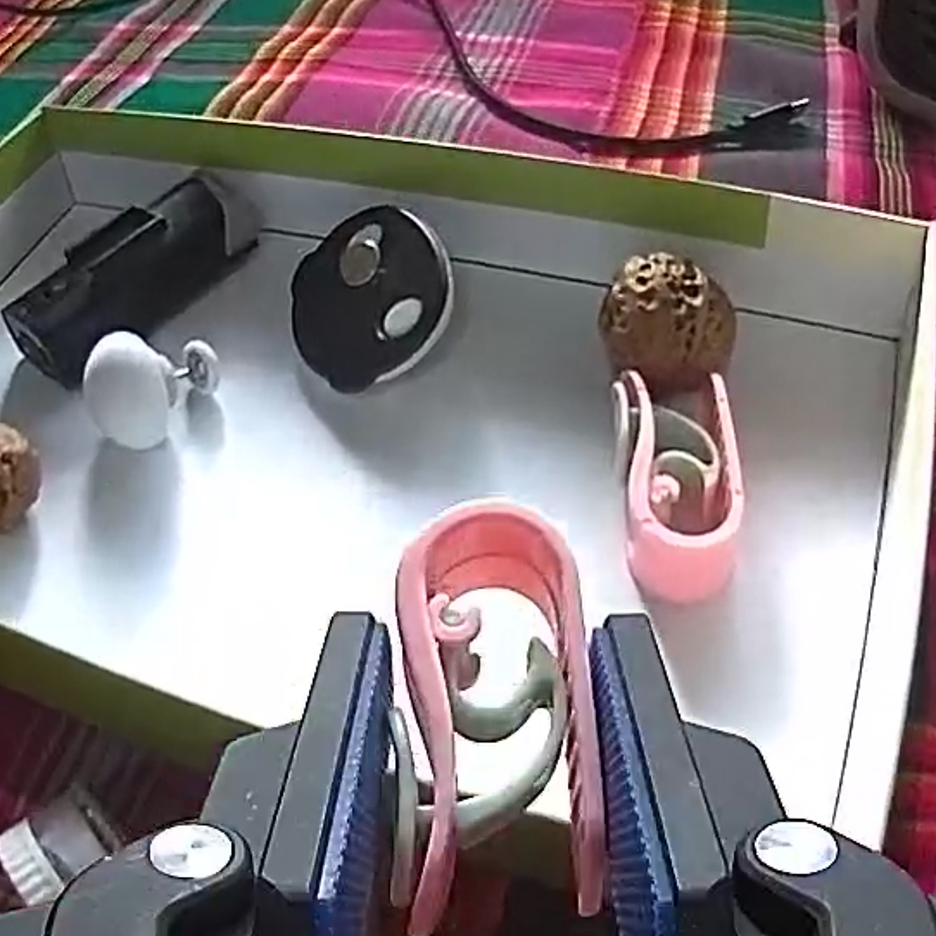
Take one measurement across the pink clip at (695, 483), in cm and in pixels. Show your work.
Actual size ≈ 2.3 cm
Edges: (623, 490), (742, 480)
Size in pixels = √((742 - 623)² + (490 - 480)²) = 119 px
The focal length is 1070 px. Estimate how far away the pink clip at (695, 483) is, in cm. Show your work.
Distance = focal length · actual size / size in pixels = 1070 · 2.3 / 119 = 20.7 cm
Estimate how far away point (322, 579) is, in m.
0.206
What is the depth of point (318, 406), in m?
0.238
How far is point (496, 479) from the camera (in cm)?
22.0
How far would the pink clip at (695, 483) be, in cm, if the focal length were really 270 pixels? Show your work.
Distance = focal length · actual size / size in pixels = 270 · 2.3 / 119 = 5.2 cm
